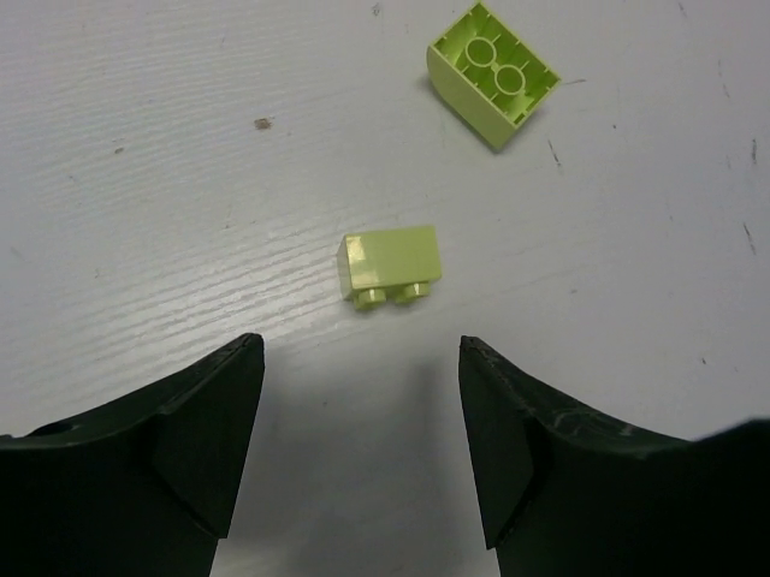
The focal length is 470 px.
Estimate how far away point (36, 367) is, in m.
0.166
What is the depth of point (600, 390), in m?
0.200
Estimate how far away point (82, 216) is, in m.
0.175
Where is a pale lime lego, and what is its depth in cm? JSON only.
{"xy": [485, 71], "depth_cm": 18.8}
